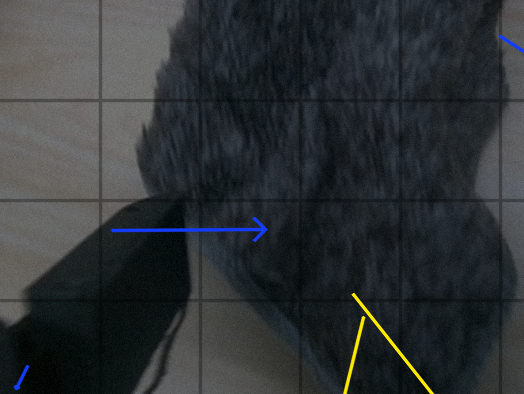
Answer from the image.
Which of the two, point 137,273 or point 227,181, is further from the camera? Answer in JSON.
{"estimate": "point 227,181"}
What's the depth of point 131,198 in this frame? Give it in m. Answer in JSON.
{"estimate_m": 0.174}
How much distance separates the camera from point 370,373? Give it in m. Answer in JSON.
{"estimate_m": 0.104}
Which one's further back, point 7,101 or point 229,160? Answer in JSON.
{"estimate": "point 7,101"}
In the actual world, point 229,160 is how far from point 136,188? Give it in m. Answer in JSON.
{"estimate_m": 0.059}
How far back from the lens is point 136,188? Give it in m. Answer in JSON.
{"estimate_m": 0.176}
